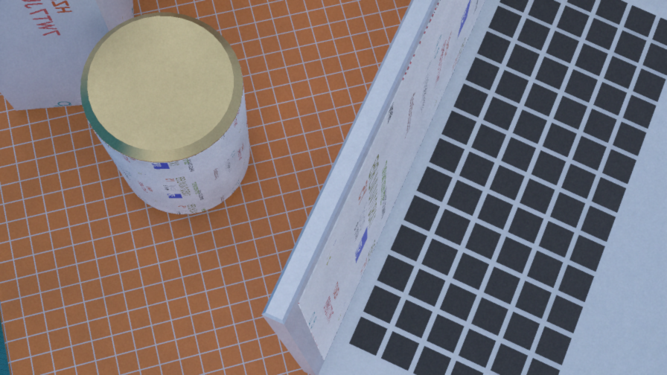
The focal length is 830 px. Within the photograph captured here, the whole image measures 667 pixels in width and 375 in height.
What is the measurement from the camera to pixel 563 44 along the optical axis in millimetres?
504

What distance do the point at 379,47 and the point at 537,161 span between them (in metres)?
0.118

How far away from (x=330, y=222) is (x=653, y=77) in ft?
1.018

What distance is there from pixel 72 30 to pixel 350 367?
0.733 feet

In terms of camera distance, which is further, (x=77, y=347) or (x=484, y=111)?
(x=484, y=111)

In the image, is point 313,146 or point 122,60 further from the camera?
point 313,146

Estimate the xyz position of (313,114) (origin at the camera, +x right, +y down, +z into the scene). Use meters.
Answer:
(-0.012, -0.043, 0.494)

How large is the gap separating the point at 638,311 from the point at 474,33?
18.8cm

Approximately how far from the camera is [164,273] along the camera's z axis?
464mm

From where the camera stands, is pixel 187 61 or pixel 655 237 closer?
pixel 187 61

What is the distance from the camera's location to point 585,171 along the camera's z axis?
483 mm

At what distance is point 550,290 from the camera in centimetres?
46.4

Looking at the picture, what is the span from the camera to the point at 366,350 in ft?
1.467

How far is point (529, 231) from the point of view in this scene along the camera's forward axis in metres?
0.471

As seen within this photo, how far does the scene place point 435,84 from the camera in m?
0.413

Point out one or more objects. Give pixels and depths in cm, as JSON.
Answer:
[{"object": "can", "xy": [170, 110], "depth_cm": 37.3}, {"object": "laptop", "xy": [494, 201], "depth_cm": 47.4}]

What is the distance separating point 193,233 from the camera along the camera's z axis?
1.544 ft

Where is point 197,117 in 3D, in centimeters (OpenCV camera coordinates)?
(-6.1, -3.2, 37.3)
